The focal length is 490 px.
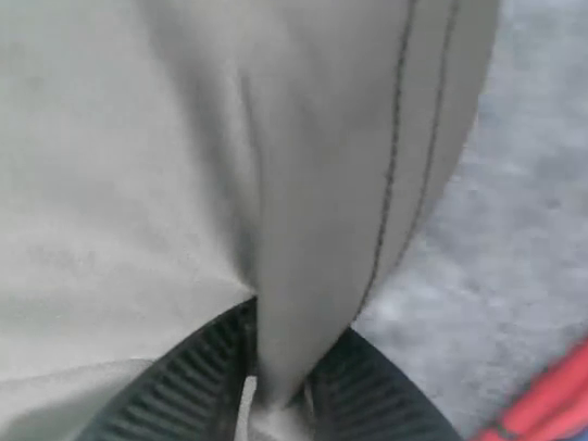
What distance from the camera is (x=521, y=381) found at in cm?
13.8

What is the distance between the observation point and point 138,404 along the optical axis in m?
0.089

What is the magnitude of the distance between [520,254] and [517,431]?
5.6 centimetres

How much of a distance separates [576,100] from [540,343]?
66mm

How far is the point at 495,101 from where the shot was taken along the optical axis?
0.099 metres

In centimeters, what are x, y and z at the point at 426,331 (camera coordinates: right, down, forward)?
(3.6, 3.0, 13.2)

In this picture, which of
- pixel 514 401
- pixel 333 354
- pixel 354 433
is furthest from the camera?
pixel 514 401

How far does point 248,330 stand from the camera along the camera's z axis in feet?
0.389

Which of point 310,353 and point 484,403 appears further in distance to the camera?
point 484,403

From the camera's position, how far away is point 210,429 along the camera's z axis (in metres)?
0.087

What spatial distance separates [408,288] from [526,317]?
0.109 feet

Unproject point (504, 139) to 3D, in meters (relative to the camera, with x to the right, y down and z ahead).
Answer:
(0.045, -0.017, 0.103)

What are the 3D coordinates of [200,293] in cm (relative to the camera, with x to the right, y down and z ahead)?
(-2.6, 2.0, 13.7)

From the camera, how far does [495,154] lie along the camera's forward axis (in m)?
0.105

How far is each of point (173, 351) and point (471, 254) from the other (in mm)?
73

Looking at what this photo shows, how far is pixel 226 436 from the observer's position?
0.093 meters

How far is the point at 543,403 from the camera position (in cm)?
13.0

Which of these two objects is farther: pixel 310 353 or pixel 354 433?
pixel 310 353

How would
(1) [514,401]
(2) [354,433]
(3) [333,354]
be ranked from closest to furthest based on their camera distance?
(2) [354,433], (3) [333,354], (1) [514,401]

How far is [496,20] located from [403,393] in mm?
73

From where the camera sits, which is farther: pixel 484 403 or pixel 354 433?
pixel 484 403

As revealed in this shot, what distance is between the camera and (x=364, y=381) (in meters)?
0.098

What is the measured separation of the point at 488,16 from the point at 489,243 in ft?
0.169
